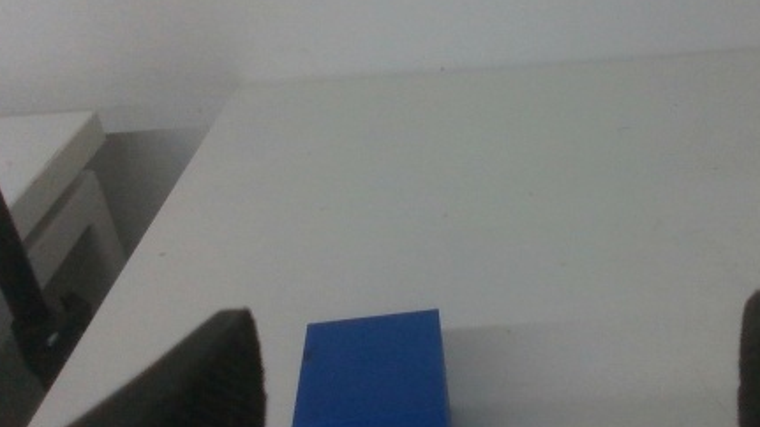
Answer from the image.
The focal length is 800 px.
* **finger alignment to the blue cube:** 4.1cm to the left, then 10.4cm down.
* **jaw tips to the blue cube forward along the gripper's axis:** 13.0cm.
